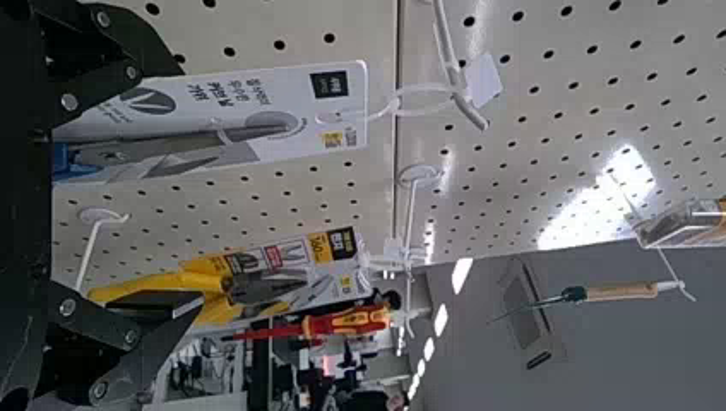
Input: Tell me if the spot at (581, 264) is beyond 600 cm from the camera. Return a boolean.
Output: False
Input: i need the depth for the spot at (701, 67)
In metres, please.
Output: Roughly 0.264 m.
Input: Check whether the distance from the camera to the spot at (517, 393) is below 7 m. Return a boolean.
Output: True
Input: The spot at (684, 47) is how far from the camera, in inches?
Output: Roughly 9.7 in.
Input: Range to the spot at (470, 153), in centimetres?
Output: Roughly 31.6 cm.
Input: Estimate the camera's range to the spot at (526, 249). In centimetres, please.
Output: Roughly 50.2 cm.
